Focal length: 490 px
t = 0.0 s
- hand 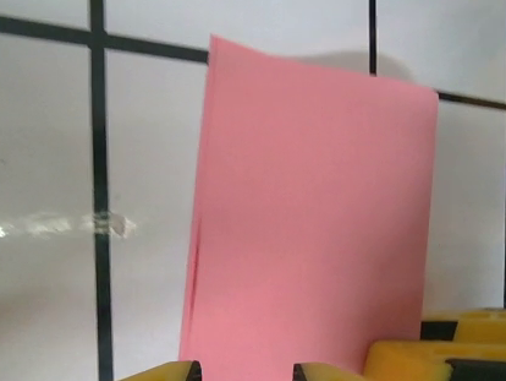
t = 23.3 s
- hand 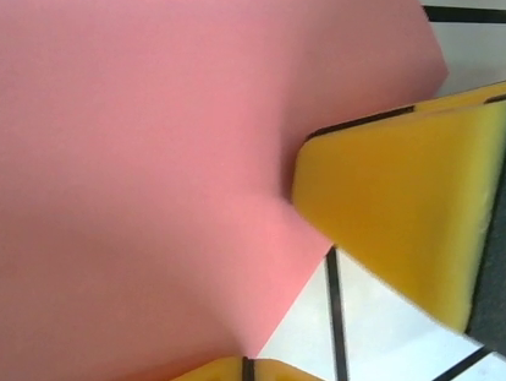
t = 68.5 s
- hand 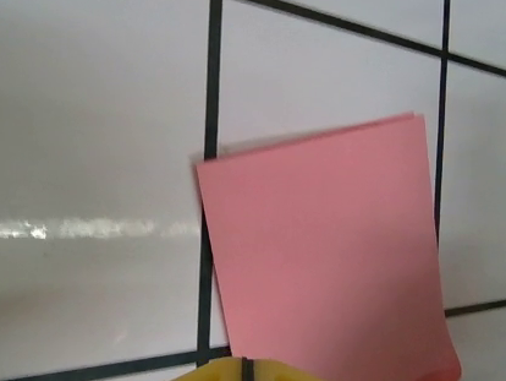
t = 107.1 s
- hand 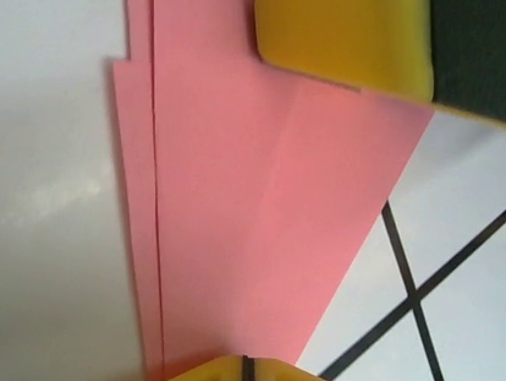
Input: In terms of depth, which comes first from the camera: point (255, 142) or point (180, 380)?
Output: point (180, 380)
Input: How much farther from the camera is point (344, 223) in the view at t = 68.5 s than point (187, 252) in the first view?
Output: 2.9 cm
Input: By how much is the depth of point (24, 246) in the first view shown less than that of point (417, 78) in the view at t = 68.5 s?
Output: 7.3 cm
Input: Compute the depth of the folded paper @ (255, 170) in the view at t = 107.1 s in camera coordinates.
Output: roughly 10.1 cm
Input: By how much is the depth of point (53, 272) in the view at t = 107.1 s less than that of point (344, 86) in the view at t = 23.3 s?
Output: 3.2 cm
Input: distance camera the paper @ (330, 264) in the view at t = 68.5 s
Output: roughly 15.7 cm
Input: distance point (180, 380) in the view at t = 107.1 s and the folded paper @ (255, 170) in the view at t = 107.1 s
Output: roughly 4.4 cm
